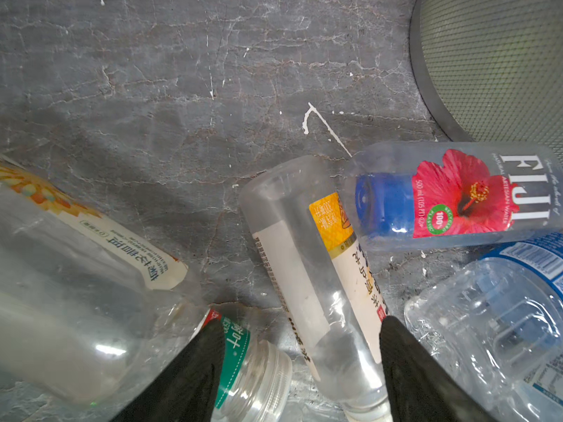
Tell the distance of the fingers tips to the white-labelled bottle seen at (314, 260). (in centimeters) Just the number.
3.7

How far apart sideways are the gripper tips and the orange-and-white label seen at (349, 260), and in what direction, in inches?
right: 1.0

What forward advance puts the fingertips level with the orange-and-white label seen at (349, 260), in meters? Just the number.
0.039

